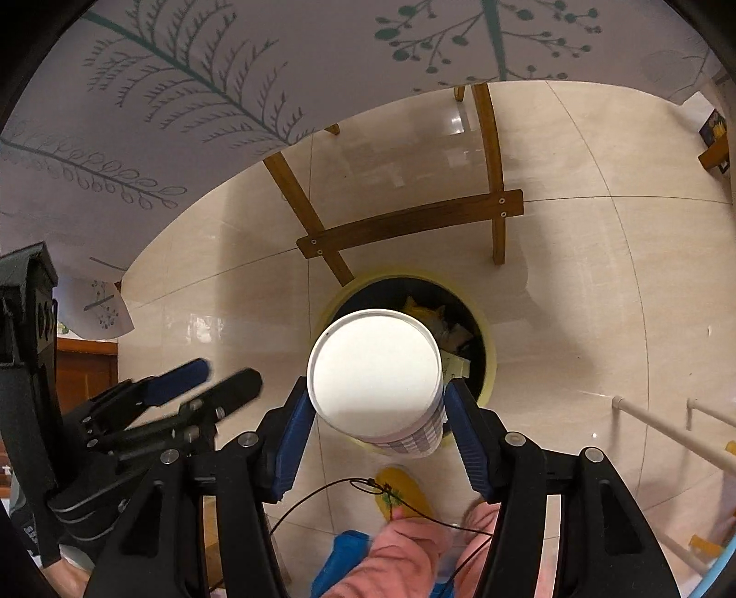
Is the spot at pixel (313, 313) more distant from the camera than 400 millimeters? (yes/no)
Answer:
Yes.
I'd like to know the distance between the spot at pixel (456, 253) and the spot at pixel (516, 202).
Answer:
218 millimeters
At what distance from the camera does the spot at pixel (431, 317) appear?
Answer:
Roughly 463 millimeters.
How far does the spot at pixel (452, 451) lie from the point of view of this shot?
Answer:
It's about 568 millimeters away.
